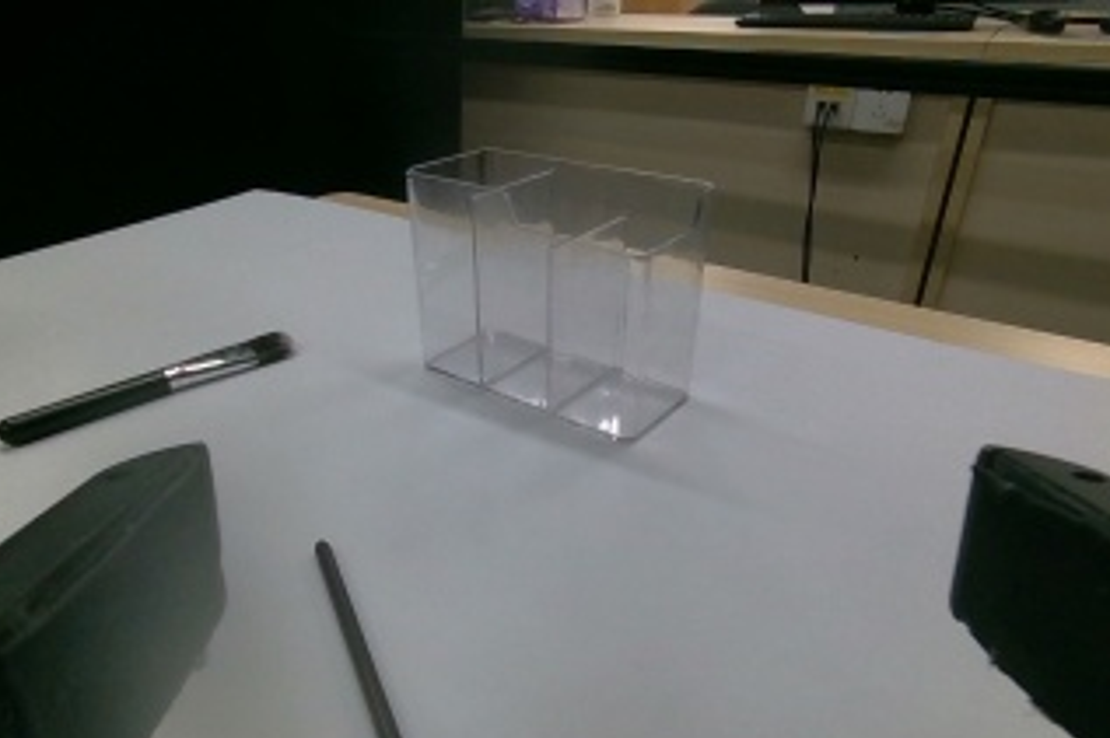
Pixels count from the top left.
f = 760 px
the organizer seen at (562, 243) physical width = 0.130 metres
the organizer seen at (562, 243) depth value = 0.303 metres
